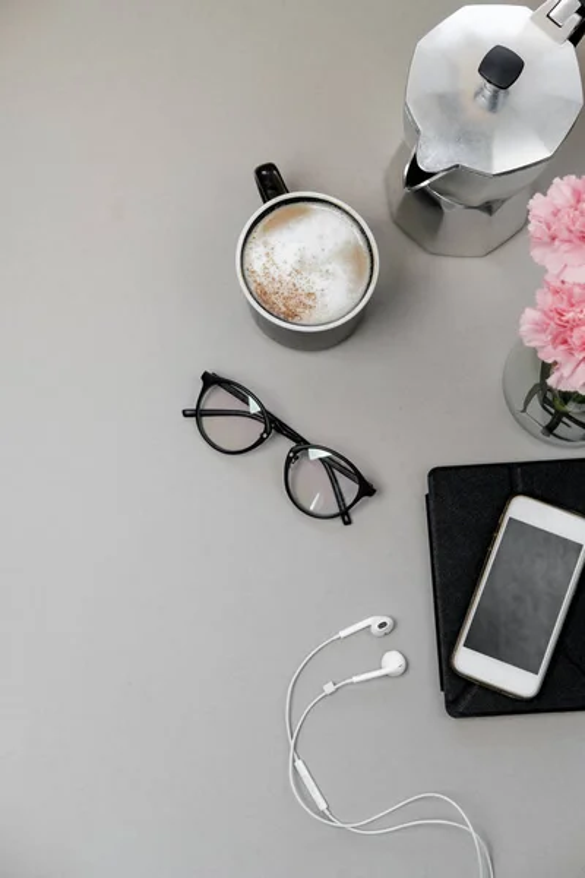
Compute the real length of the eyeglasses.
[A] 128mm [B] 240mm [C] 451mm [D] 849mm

A

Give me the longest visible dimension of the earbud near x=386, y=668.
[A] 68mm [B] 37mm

B

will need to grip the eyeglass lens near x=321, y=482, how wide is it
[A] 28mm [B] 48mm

B

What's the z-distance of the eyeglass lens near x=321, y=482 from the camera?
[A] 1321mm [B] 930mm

B

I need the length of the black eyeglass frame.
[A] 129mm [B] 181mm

A

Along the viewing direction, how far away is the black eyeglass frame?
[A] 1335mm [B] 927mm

B

